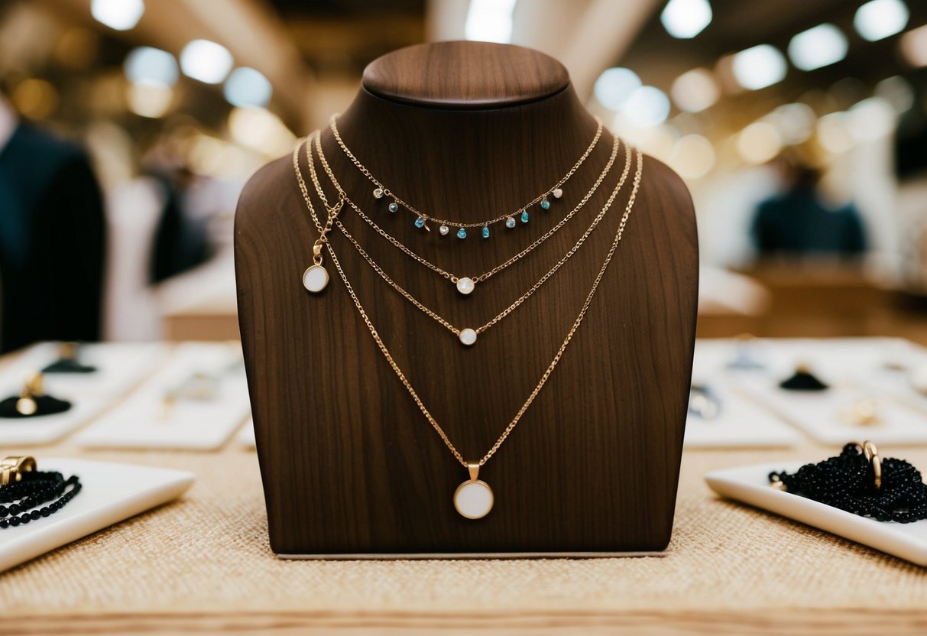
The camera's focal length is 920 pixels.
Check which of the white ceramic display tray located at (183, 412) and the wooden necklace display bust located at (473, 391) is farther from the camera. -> white ceramic display tray
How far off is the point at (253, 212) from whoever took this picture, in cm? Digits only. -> 42.2
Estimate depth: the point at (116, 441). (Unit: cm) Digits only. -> 54.8
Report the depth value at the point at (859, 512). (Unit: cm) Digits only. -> 41.3
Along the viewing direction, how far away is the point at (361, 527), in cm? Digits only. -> 39.9
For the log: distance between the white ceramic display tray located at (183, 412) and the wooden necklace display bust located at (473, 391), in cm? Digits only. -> 27.4
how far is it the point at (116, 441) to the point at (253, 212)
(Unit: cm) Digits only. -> 20.7
